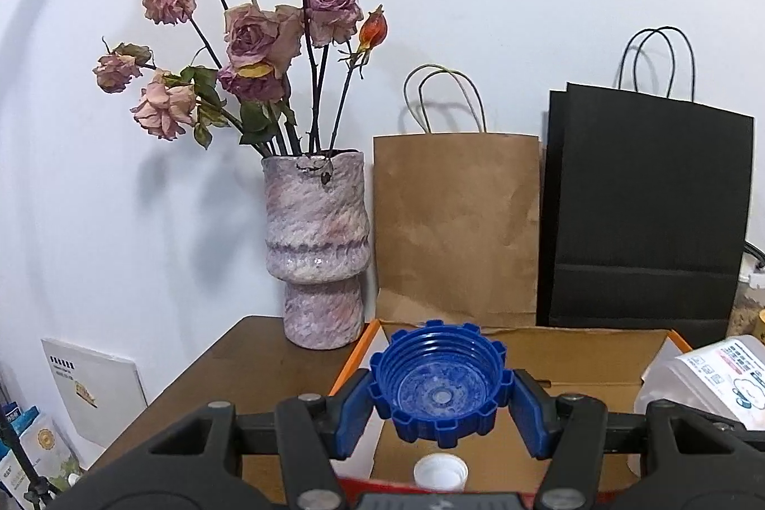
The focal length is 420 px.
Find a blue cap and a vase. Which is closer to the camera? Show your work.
Blue cap: pixel (443, 383), depth ≈ 15.2 cm
Vase: pixel (319, 224), depth ≈ 44.6 cm
Depths: 15.2 < 44.6
Closer to the camera: blue cap
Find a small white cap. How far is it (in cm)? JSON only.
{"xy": [437, 471], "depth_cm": 29.4}
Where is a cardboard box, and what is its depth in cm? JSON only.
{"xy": [598, 363], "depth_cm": 43.2}
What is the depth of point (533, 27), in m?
0.47
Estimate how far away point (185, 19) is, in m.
0.35
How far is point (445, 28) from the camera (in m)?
0.48
